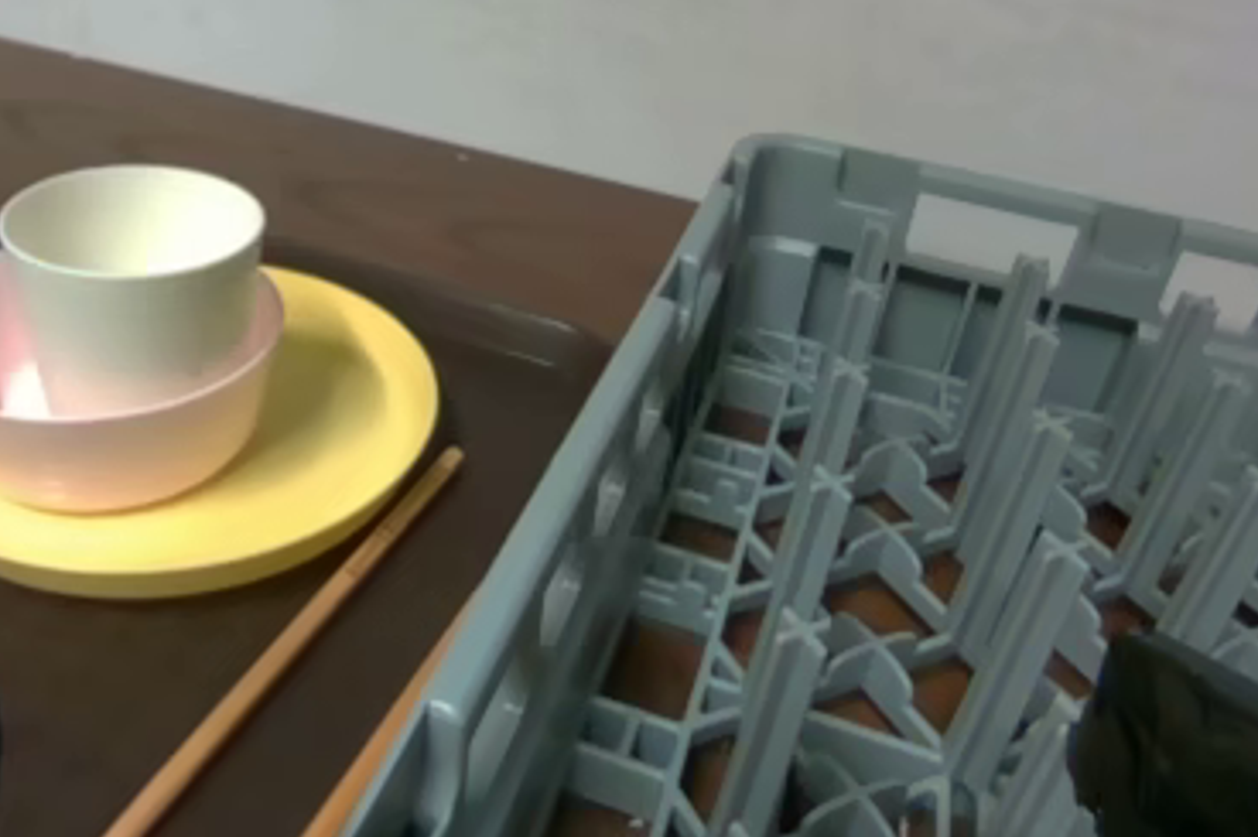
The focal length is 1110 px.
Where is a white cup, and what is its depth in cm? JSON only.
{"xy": [131, 240], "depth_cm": 35.5}
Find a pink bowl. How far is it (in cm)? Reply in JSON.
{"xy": [114, 462], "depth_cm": 33.0}
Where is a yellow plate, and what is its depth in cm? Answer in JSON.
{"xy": [299, 490], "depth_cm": 36.5}
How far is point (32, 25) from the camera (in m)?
0.733
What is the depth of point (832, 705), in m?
0.307
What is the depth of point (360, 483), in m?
0.368
